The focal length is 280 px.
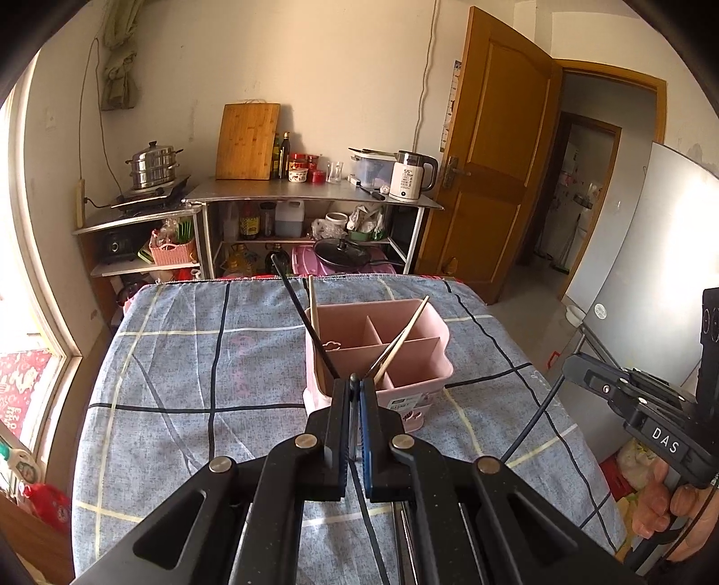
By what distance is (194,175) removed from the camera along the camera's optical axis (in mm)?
1229

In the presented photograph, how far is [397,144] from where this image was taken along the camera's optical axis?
1.43 m

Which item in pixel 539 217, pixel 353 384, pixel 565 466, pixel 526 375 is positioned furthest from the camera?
pixel 539 217

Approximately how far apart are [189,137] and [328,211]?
3.226 feet

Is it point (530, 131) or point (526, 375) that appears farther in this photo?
point (530, 131)

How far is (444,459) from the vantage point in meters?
0.07

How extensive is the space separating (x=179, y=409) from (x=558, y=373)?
3.873ft

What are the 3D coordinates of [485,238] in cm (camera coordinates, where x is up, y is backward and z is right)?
(49.1, -158.6, 82.9)

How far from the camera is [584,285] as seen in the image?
2056mm

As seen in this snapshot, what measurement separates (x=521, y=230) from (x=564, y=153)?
1.80 meters

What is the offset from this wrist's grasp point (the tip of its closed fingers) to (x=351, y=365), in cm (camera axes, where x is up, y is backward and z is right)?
(-1.7, -15.2, -0.5)

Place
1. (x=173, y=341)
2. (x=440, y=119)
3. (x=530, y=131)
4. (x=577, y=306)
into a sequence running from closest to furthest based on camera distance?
(x=173, y=341) < (x=530, y=131) < (x=440, y=119) < (x=577, y=306)

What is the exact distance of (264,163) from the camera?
1.25 metres

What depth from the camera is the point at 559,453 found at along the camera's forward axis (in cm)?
30.5

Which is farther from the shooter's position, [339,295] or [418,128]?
[418,128]

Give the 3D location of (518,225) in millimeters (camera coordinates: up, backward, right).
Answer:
(611, -1578, 1101)

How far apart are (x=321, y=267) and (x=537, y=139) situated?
1570mm

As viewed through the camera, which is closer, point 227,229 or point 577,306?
point 227,229

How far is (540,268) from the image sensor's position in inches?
116.68

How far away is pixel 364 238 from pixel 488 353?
122.7 centimetres

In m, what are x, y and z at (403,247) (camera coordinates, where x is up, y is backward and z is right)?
(0.376, -1.500, 0.264)

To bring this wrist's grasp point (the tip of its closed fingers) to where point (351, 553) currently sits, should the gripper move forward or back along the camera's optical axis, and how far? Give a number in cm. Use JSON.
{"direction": "forward", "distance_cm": 7.4}

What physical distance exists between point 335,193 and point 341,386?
4.087 feet

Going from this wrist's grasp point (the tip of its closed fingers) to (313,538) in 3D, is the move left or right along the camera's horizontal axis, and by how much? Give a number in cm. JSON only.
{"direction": "left", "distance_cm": 4.3}

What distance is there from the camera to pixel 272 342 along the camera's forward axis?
16.71 inches

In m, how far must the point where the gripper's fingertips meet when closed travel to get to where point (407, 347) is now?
0.17

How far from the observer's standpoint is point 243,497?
6.3 centimetres
